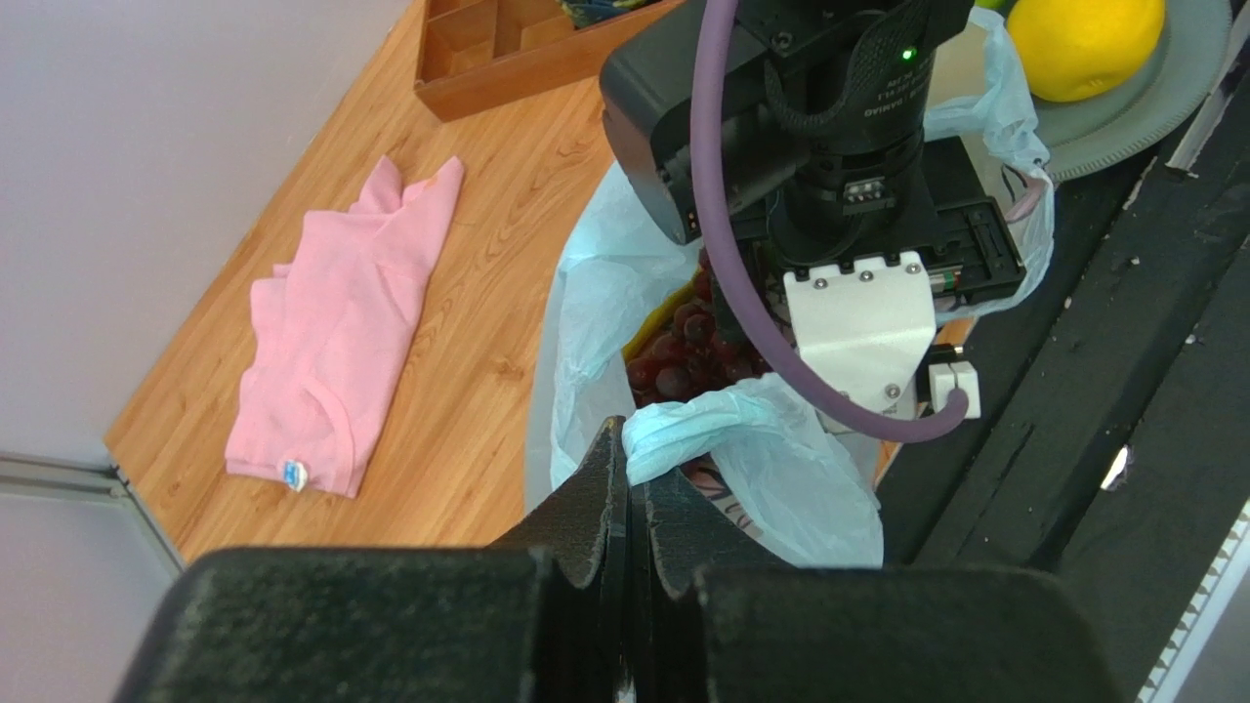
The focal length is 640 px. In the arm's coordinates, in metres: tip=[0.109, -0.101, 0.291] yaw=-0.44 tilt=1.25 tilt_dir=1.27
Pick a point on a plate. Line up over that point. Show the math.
Plate: pixel (1174, 110)
Where the gripper would land: (804, 534)
Offset right in the picture ≈ 0.238 m
Offset up in the picture ≈ 0.239 m
Picture right, in the arm's axes = (cos(yaw), sin(yaw)) = (cos(-0.44), sin(-0.44)) = (0.905, -0.426)
Picture up, in the arm's axes = (-sin(yaw), cos(yaw)) = (0.426, 0.905)
Move = offset right × picture right + offset up × picture up = 0.238 × (0.905, -0.426) + 0.239 × (0.426, 0.905) = (0.317, 0.115) m
Target = tip + move = (0.109, -0.101) + (0.317, 0.115) = (0.426, 0.014) m
Distance to move = √(0.317² + 0.115²) = 0.337 m
Lined up already (within 0.02 m)? 0.337 ≥ 0.02, so no
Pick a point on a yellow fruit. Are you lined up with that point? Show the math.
Yellow fruit: pixel (1079, 36)
Where the gripper would land: (804, 534)
Offset right in the picture ≈ 0.182 m
Offset up in the picture ≈ 0.260 m
Picture right, in the arm's axes = (cos(yaw), sin(yaw)) = (cos(-0.44), sin(-0.44)) = (0.905, -0.426)
Picture up, in the arm's axes = (-sin(yaw), cos(yaw)) = (0.426, 0.905)
Move = offset right × picture right + offset up × picture up = 0.182 × (0.905, -0.426) + 0.260 × (0.426, 0.905) = (0.275, 0.158) m
Target = tip + move = (0.109, -0.101) + (0.275, 0.158) = (0.384, 0.057) m
Distance to move = √(0.275² + 0.158²) = 0.317 m
Lined up (within 0.02 m)? 0.317 ≥ 0.02, so no
